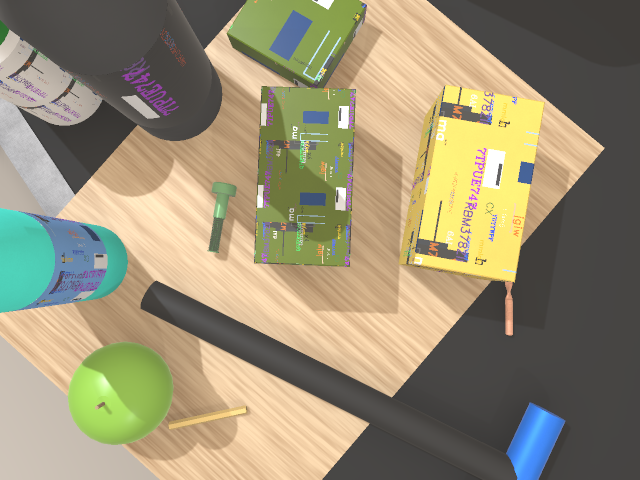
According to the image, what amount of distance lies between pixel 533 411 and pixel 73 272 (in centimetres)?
33.8

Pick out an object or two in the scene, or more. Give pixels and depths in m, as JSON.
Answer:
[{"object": "bolt", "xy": [220, 211], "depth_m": 0.417}]

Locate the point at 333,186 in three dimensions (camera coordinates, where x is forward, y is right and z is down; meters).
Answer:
(0.354, 0.009, -0.035)

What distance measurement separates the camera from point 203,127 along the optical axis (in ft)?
1.402

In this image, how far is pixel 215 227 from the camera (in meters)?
0.417

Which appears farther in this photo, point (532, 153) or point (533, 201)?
point (533, 201)

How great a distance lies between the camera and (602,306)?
424mm

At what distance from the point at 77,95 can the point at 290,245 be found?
0.199 meters

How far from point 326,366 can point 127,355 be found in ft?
0.472

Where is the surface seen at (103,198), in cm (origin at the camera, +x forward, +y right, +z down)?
(43.3, -17.4, -3.3)

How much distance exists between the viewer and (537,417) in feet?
1.304

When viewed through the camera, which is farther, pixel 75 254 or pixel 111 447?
pixel 111 447

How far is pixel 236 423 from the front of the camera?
1.388 feet

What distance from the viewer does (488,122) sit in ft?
1.156

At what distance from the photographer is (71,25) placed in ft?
0.785

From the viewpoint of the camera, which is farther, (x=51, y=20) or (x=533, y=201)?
(x=533, y=201)

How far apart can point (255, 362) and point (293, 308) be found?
0.052 meters

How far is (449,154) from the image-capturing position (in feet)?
1.154
